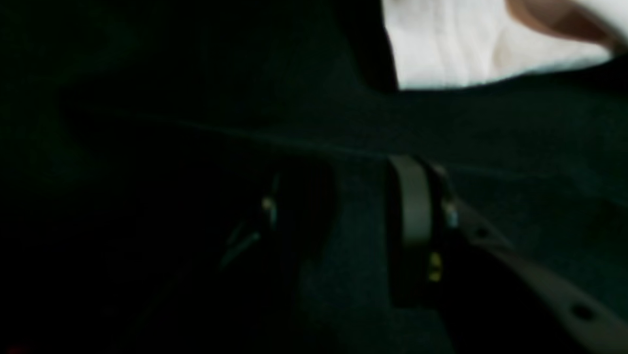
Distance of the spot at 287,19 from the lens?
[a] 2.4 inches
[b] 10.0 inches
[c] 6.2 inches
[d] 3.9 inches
c
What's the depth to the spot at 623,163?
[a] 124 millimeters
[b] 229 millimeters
a
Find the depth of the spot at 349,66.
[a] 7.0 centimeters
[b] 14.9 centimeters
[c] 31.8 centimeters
b
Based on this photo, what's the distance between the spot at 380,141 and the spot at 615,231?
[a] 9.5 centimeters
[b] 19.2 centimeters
a
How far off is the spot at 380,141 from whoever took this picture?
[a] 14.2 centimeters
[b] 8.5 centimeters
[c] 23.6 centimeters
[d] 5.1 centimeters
a
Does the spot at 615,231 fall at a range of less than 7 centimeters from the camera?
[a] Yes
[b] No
b
